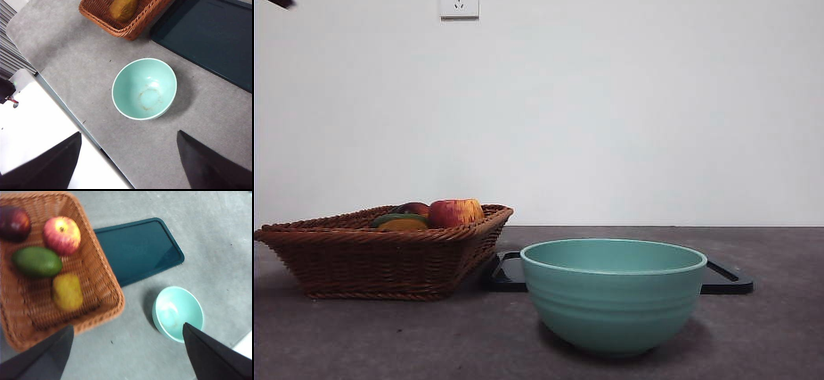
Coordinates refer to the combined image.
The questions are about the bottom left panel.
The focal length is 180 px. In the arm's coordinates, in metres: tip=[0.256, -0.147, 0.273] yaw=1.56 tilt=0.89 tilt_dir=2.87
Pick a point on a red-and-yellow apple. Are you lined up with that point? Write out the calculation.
Red-and-yellow apple: pixel (62, 235)
Where the gripper would land if lowered straight down: (89, 362)
Offset right in the picture ≈ -0.080 m
Offset up in the picture ≈ 0.210 m
Picture right, in the arm's axes = (cos(yaw), sin(yaw)) = (cos(1.56), sin(1.56)) = (0.011, 1.000)
Picture up, in the arm's axes = (-sin(yaw), cos(yaw)) = (-1.000, 0.011)
Move = offset right · picture right + offset up · picture up = -0.080 · (0.011, 1.000) + 0.210 · (-1.000, 0.011) = (-0.211, -0.078) m
New position = tip + move = (0.256, -0.147) + (-0.211, -0.078) = (0.045, -0.225) m
Distance to move = √((-0.211)² + (-0.078)²) = 0.225 m
Lined up (within 0.02 m)? 0.225 ≥ 0.02, so no
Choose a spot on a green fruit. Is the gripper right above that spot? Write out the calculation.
Green fruit: pixel (36, 262)
Where the gripper would land if lowered straight down: (89, 362)
Offset right in the picture ≈ -0.114 m
Offset up in the picture ≈ 0.153 m
Picture right, in the arm's axes = (cos(yaw), sin(yaw)) = (cos(1.56), sin(1.56)) = (0.011, 1.000)
Picture up, in the arm's axes = (-sin(yaw), cos(yaw)) = (-1.000, 0.011)
Move = offset right · picture right + offset up · picture up = -0.114 · (0.011, 1.000) + 0.153 · (-1.000, 0.011) = (-0.154, -0.112) m
New position = tip + move = (0.256, -0.147) + (-0.154, -0.112) = (0.102, -0.259) m
Distance to move = √((-0.154)² + (-0.112)²) = 0.190 m
Lined up (within 0.02 m)? 0.190 ≥ 0.02, so no
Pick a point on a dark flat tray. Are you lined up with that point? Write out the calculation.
Dark flat tray: pixel (138, 248)
Where the gripper would land if lowered straight down: (89, 362)
Offset right in the picture ≈ 0.100 m
Offset up in the picture ≈ 0.283 m
Picture right, in the arm's axes = (cos(yaw), sin(yaw)) = (cos(1.56), sin(1.56)) = (0.011, 1.000)
Picture up, in the arm's axes = (-sin(yaw), cos(yaw)) = (-1.000, 0.011)
Move = offset right · picture right + offset up · picture up = 0.100 · (0.011, 1.000) + 0.283 · (-1.000, 0.011) = (-0.282, 0.103) m
New position = tip + move = (0.256, -0.147) + (-0.282, 0.103) = (-0.026, -0.044) m
Distance to move = √((-0.282)² + 0.103²) = 0.300 m
Lined up (within 0.02 m)? 0.300 ≥ 0.02, so no
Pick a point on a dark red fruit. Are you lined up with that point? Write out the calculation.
Dark red fruit: pixel (13, 223)
Where the gripper would land if lowered straight down: (89, 362)
Offset right in the picture ≈ -0.164 m
Offset up in the picture ≈ 0.220 m
Picture right, in the arm's axes = (cos(yaw), sin(yaw)) = (cos(1.56), sin(1.56)) = (0.011, 1.000)
Picture up, in the arm's axes = (-sin(yaw), cos(yaw)) = (-1.000, 0.011)
Move = offset right · picture right + offset up · picture up = -0.164 · (0.011, 1.000) + 0.220 · (-1.000, 0.011) = (-0.222, -0.162) m
New position = tip + move = (0.256, -0.147) + (-0.222, -0.162) = (0.034, -0.309) m
Distance to move = √((-0.222)² + (-0.162)²) = 0.275 m
Lined up (within 0.02 m)? 0.275 ≥ 0.02, so no
